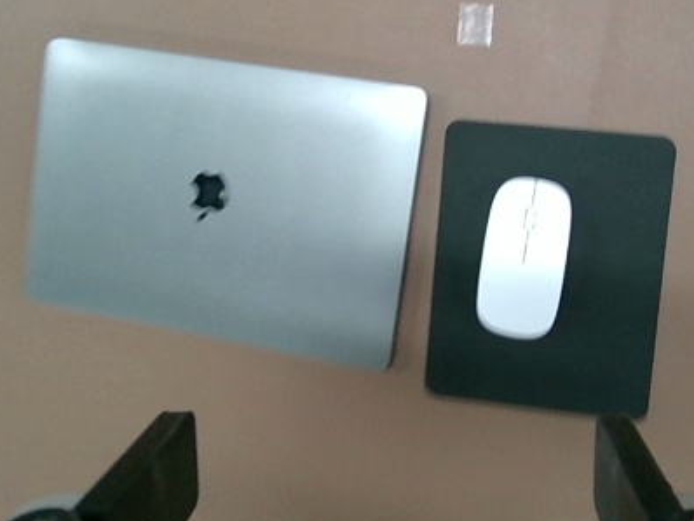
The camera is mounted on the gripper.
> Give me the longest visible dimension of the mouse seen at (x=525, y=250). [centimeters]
Around 11.8 cm, longest side.
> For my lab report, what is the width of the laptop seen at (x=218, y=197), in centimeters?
Maybe 20.8 cm.
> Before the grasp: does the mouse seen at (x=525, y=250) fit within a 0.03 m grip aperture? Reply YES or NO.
NO
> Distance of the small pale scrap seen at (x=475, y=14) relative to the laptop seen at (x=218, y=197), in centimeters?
Looks like 23.5 cm.
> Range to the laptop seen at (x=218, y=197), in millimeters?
The camera is 511 mm from the laptop seen at (x=218, y=197).
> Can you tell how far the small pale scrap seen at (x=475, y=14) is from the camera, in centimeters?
The camera is 48.6 cm from the small pale scrap seen at (x=475, y=14).
